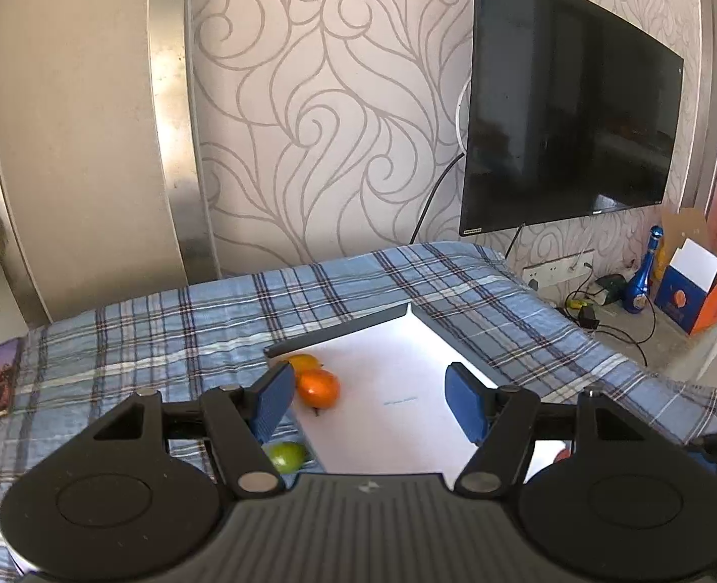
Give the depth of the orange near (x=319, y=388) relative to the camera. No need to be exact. 33 cm.
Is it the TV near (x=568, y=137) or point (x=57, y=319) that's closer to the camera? Point (x=57, y=319).
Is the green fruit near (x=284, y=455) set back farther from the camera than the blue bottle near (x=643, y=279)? No.
